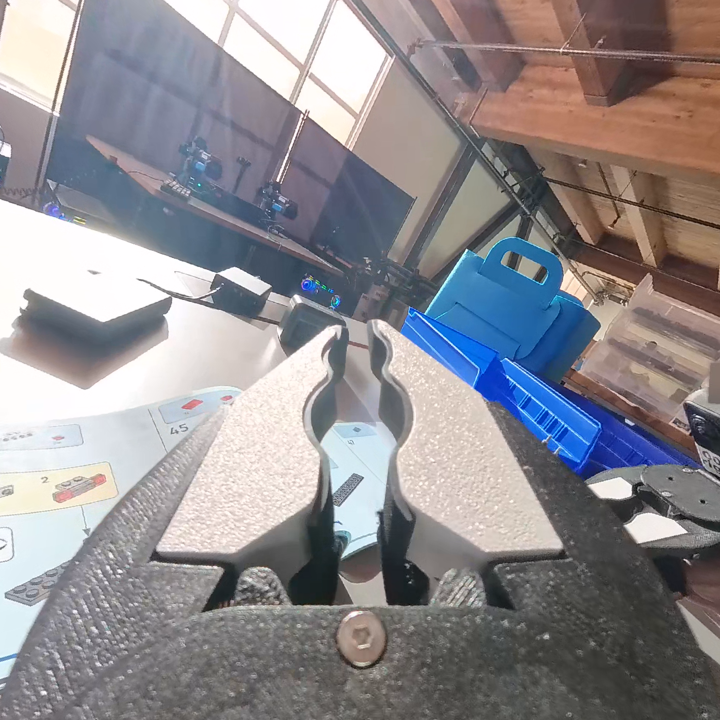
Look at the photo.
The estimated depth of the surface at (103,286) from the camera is thirty-five centimetres.
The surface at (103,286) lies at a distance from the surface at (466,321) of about seventy-five centimetres.
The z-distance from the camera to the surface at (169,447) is twenty-two centimetres.
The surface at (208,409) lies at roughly twenty-four centimetres from the camera.
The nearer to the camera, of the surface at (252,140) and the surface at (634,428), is the surface at (634,428).
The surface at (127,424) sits twenty-three centimetres from the camera.
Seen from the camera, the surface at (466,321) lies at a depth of ninety-three centimetres.
